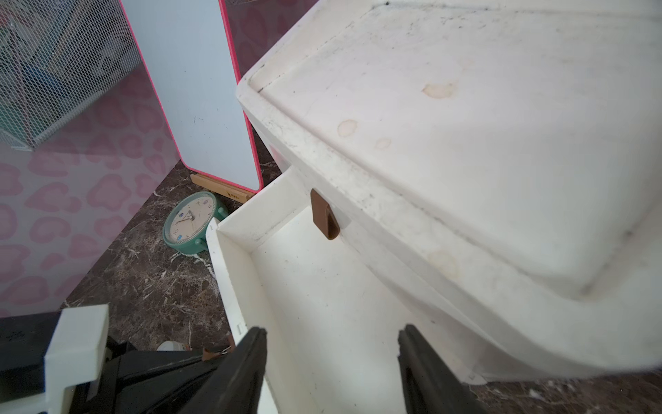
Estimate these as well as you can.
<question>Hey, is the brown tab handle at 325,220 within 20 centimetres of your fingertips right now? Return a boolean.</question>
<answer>True</answer>
